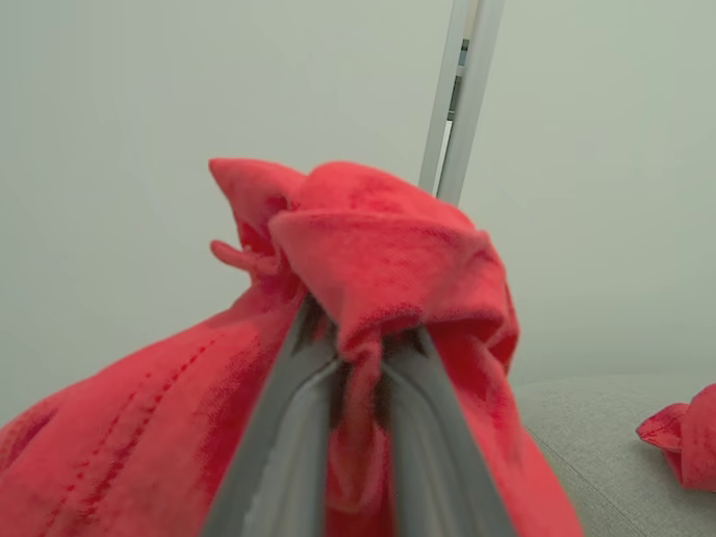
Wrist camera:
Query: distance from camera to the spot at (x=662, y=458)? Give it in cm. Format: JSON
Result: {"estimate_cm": 55.3}
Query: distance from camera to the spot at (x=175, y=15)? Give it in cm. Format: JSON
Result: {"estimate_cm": 59.9}
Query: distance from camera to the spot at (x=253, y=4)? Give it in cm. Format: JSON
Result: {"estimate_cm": 63.1}
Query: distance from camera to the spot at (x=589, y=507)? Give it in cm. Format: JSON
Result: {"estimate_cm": 52.2}
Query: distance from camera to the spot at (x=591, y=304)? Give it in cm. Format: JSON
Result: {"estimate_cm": 107.6}
